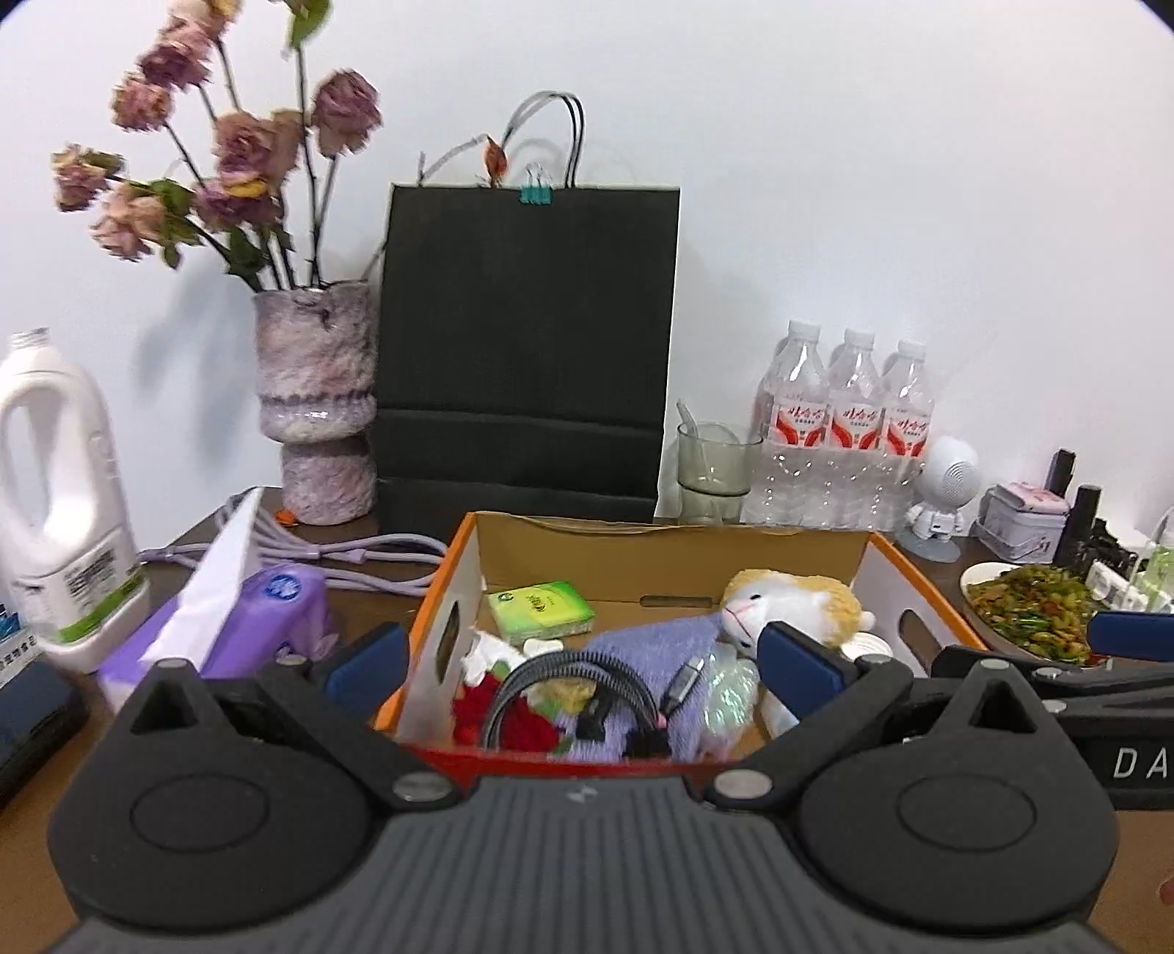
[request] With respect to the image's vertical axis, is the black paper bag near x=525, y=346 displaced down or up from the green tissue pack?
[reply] Up
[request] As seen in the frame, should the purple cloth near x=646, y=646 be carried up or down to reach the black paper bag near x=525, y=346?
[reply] Up
